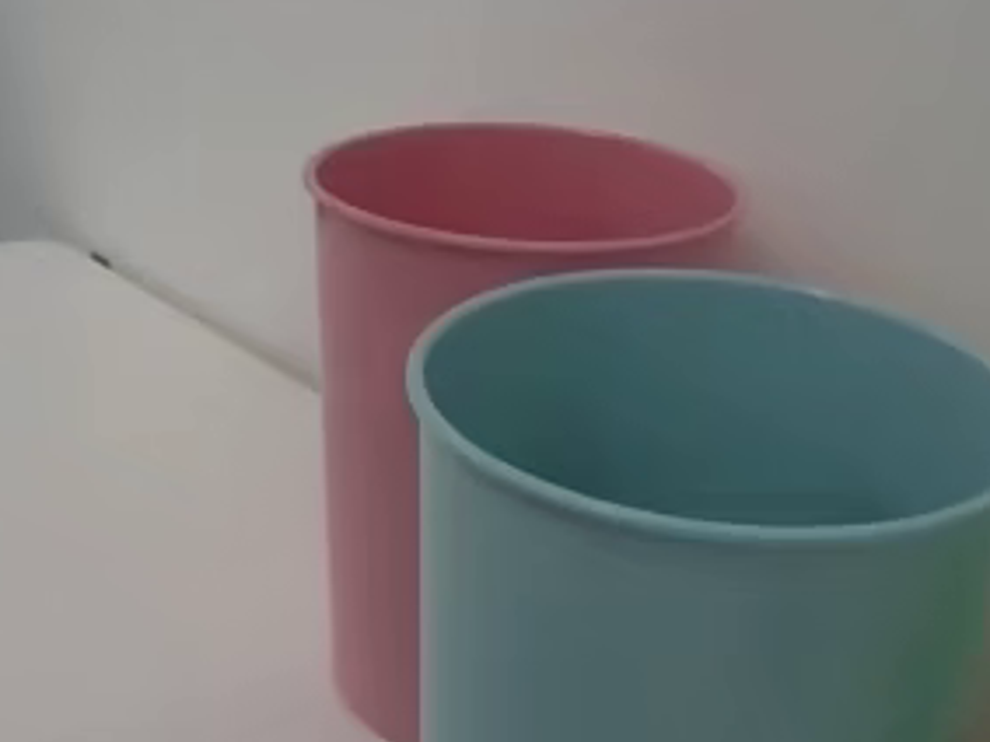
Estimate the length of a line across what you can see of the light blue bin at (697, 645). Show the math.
Physical size ≈ 13.7 cm
Edges: (425, 729), (946, 729)
Size in pixels = 946 - 425 = 521 px
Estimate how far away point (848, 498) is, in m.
0.426
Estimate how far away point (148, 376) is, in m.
0.834
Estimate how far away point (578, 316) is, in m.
0.413
